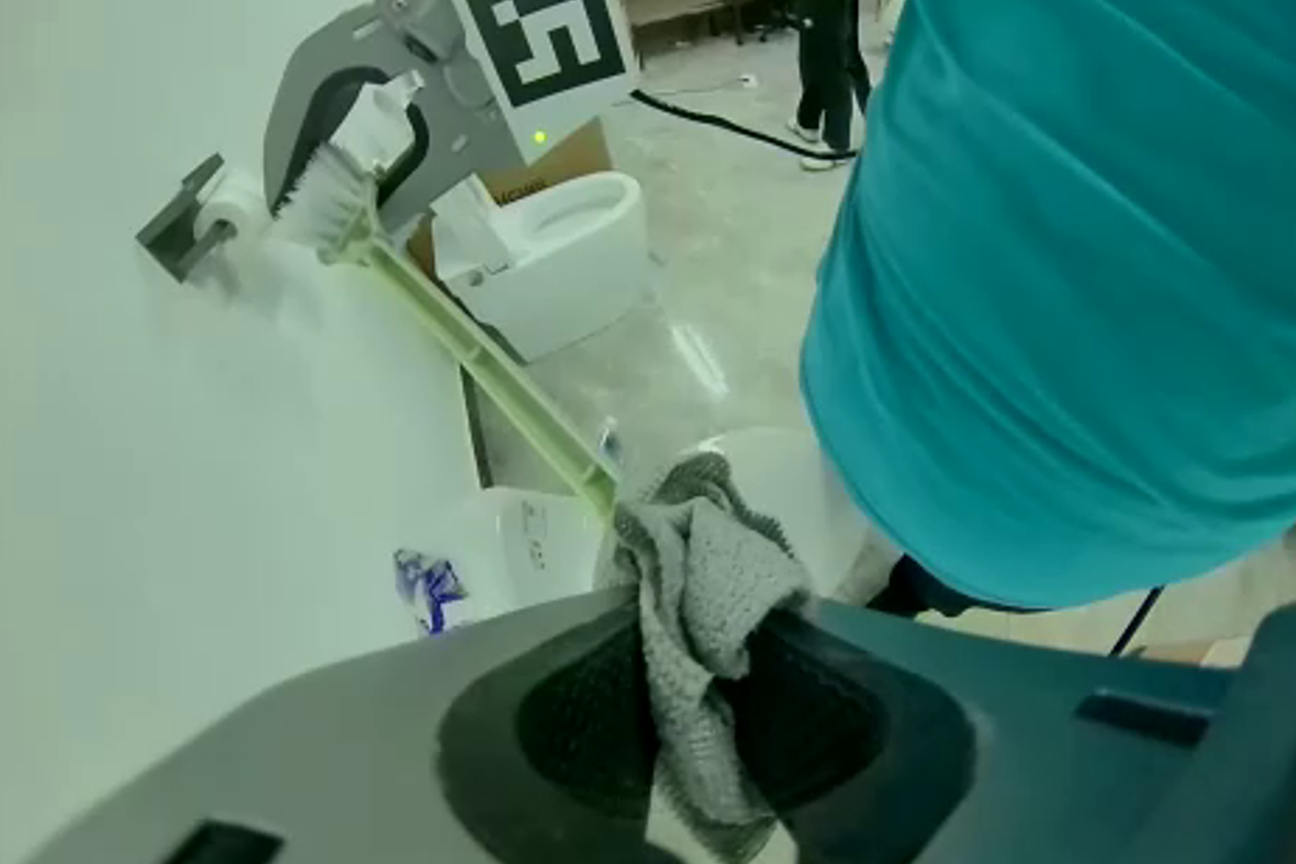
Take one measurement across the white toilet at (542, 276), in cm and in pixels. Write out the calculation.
Real span ≈ 56.2 cm
Edges: (537, 193), (547, 353)
Apparent span = √((547 - 537)² + (353 - 193)²) = 160 px
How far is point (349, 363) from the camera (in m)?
0.782
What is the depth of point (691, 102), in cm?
244.7
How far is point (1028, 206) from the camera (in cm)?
15.0
